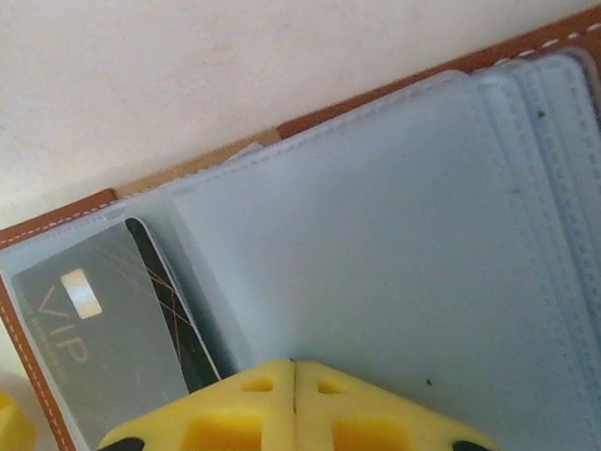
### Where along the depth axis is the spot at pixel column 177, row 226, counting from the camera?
Approx. 99 millimeters.

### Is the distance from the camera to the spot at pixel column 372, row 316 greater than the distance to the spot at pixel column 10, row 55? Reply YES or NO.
NO.

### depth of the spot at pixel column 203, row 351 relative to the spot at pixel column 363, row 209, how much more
Approx. 21 millimeters.

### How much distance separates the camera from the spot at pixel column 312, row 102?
Approx. 85 millimeters.

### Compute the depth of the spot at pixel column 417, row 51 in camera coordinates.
Approx. 75 millimeters.

